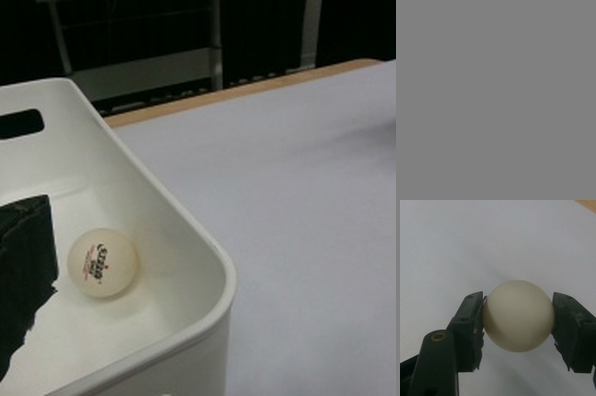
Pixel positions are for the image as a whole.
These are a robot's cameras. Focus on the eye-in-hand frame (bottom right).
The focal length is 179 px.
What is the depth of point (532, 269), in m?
0.225
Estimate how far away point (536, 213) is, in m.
0.265
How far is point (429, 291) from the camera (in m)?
0.202
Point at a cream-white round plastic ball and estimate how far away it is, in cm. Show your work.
Position in the image: (519, 316)
Edge pixels: (518, 280), (518, 352)
Apparent size = 352 - 280 = 72 px
True size ≈ 3.8 cm
Distance = focal length × true size / apparent size = 179 × 3.8 / 72 = 9.4 cm
